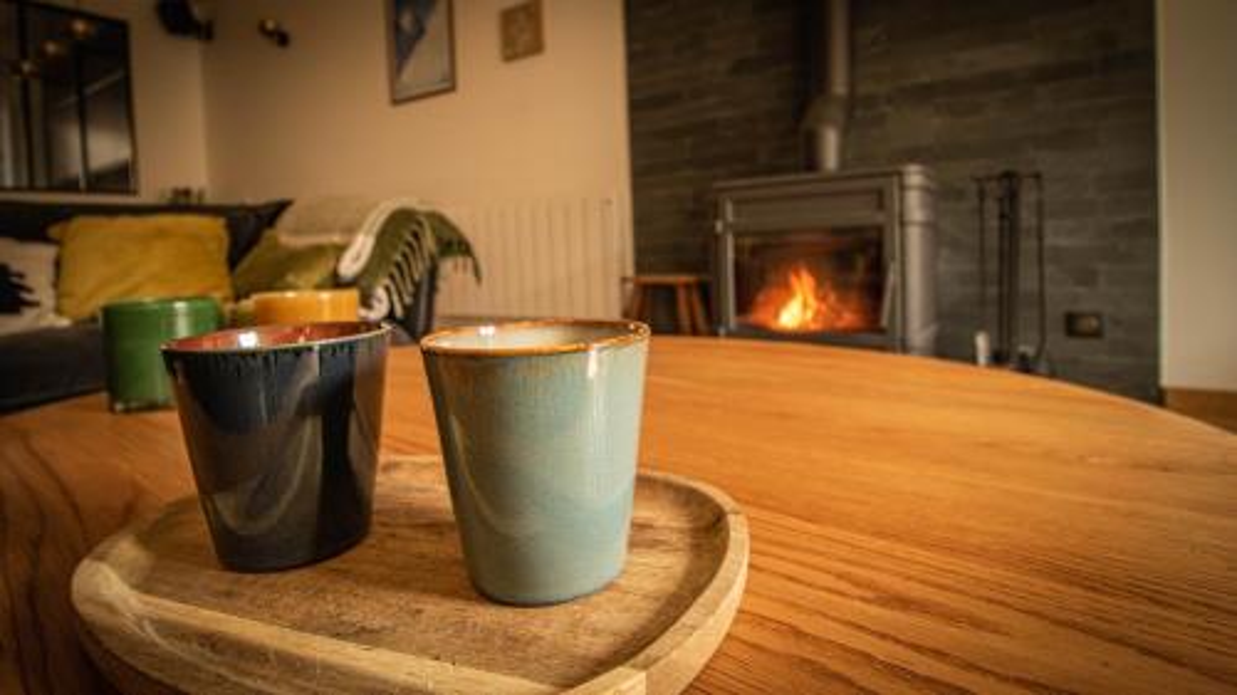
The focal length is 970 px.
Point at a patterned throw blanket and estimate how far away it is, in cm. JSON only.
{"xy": [377, 246], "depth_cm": 241.6}
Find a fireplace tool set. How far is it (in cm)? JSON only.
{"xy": [1010, 273], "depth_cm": 283.5}
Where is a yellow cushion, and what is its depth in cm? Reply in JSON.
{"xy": [139, 260], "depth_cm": 302.2}
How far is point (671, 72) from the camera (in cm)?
356.3
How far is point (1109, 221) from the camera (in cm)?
276.8
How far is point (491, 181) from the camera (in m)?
4.238
